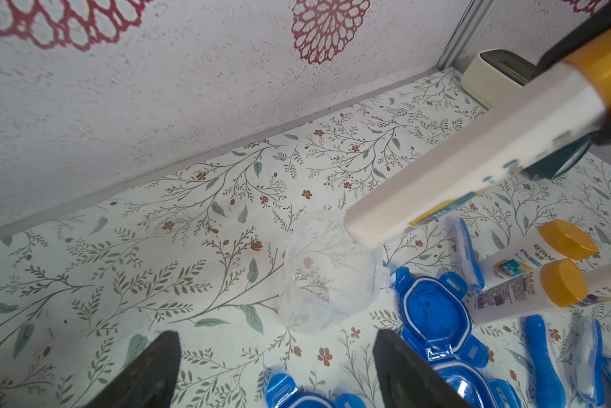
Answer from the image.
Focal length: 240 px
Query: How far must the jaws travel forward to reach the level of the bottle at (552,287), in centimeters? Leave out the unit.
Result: 10.9
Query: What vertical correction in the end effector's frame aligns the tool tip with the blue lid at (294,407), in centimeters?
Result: down: 19.4
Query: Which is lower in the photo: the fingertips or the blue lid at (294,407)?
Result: the blue lid at (294,407)
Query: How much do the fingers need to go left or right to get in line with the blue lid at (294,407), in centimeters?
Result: right: 1.1
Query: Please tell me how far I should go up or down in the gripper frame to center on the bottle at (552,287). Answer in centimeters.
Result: down: 8.1
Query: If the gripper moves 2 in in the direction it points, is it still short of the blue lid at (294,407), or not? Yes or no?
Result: yes
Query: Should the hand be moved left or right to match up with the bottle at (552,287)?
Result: right
